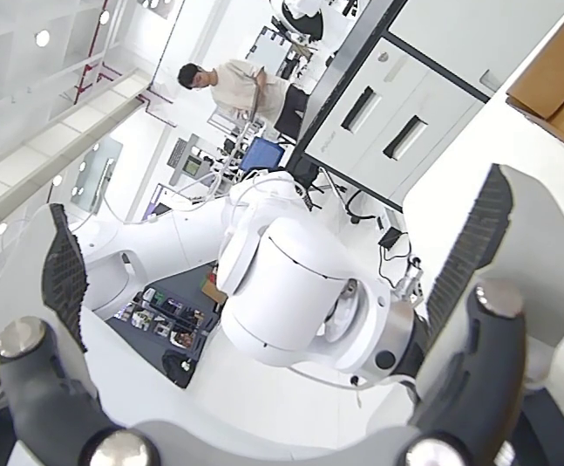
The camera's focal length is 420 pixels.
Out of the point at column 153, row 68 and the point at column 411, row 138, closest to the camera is the point at column 411, row 138.
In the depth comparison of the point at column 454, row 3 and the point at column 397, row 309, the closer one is the point at column 397, row 309.
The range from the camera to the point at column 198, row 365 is 5.047 m.
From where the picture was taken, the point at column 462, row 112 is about 0.945 m away.
